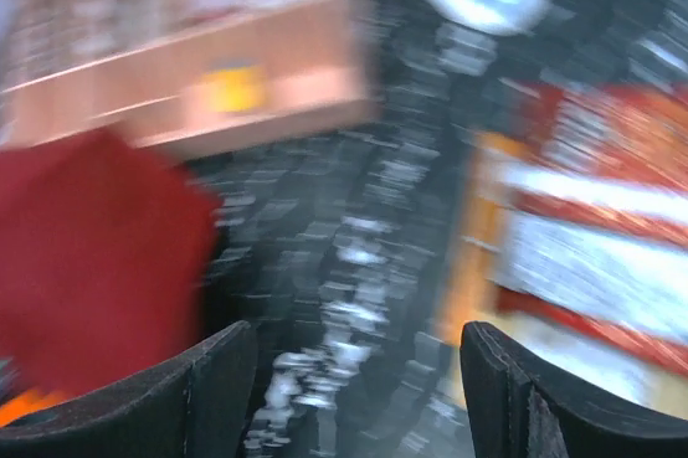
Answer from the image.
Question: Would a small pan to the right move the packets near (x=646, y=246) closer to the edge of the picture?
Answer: no

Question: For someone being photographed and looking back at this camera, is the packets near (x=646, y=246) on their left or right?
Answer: left

